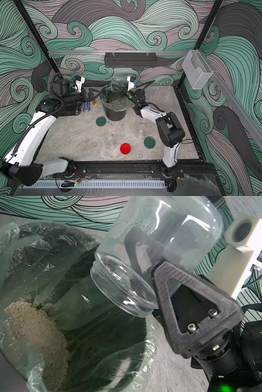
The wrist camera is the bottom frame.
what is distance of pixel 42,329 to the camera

405 mm

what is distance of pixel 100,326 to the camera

360 mm

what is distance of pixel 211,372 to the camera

301 mm

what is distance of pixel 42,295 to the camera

374 mm

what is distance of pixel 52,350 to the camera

404 mm

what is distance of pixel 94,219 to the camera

703 mm

